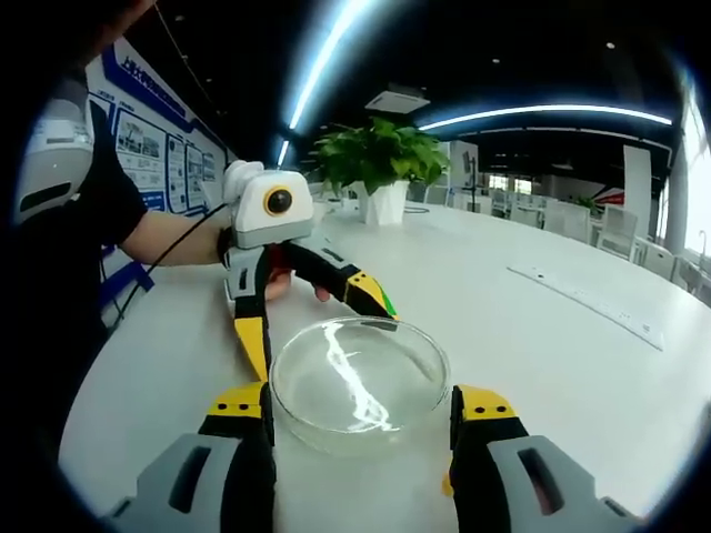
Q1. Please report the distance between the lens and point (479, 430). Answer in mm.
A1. 64

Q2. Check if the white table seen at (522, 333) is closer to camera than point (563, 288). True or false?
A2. True.

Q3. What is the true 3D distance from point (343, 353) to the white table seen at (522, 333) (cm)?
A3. 16.0

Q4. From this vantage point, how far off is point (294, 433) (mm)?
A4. 97

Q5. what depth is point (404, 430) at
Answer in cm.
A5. 10.1

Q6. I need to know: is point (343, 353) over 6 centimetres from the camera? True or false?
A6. True.

